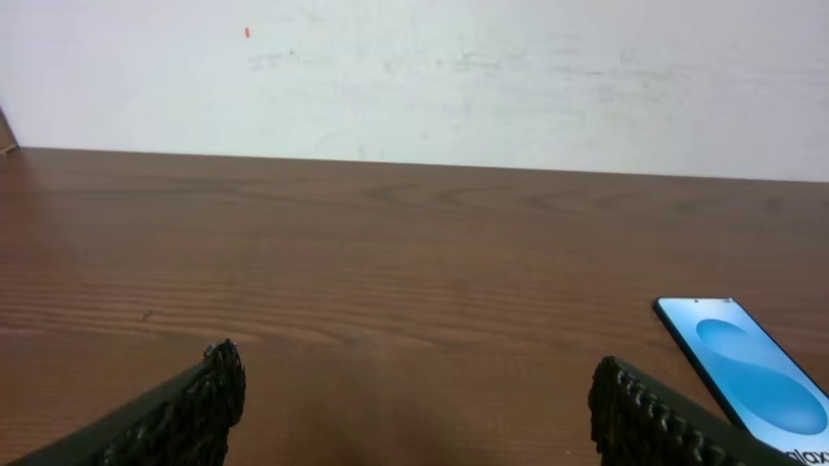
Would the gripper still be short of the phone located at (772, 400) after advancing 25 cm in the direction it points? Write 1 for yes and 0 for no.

0

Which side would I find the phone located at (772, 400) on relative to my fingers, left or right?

right

